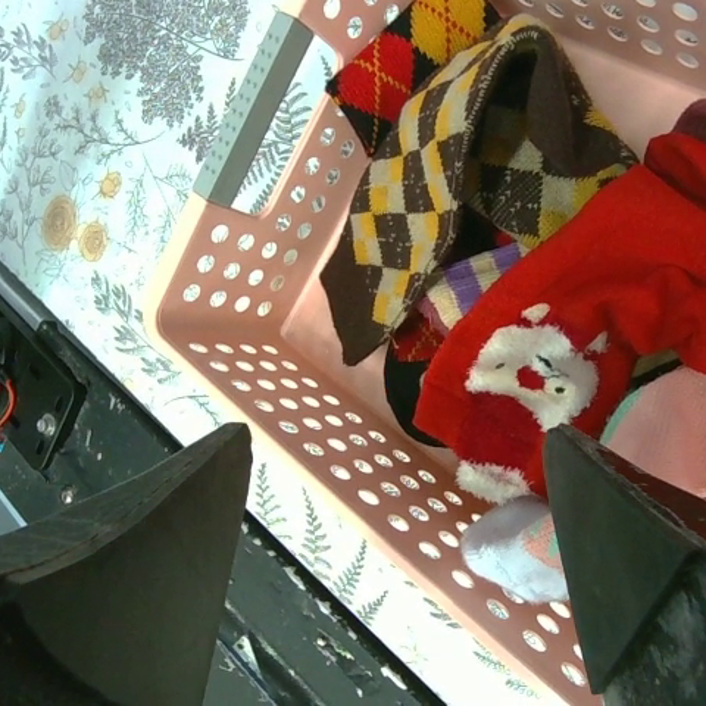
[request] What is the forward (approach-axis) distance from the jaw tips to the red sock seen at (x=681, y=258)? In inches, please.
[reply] Roughly 2.8 in.
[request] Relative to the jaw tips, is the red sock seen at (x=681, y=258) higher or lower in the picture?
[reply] Higher.
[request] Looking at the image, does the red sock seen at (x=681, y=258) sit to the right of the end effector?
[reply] yes
